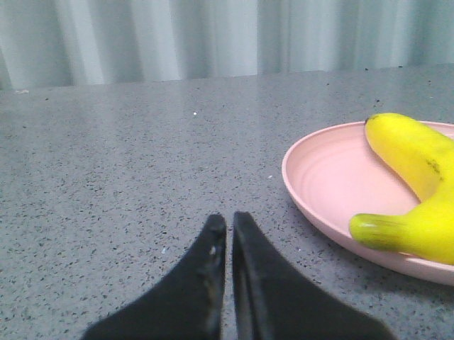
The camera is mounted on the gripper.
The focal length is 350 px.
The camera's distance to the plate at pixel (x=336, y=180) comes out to 12 inches.
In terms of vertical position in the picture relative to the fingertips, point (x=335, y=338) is further down.
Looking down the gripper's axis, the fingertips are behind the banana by 5 inches.
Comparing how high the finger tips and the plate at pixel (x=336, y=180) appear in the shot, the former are lower.
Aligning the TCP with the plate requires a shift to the right.
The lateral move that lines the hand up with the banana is 5 inches to the right.
